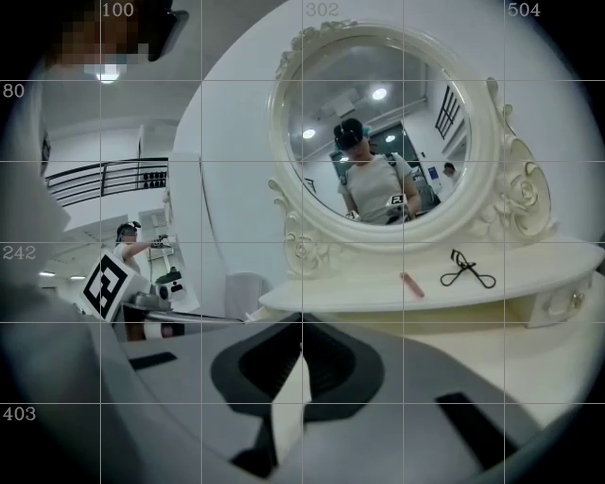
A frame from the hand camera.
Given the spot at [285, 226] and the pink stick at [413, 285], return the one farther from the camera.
the spot at [285, 226]

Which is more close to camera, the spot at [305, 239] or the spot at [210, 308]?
the spot at [305, 239]

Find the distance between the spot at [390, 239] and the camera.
251 millimeters

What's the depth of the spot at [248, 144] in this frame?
524 millimeters

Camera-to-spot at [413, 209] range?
247 millimeters

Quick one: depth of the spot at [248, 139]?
518 millimeters

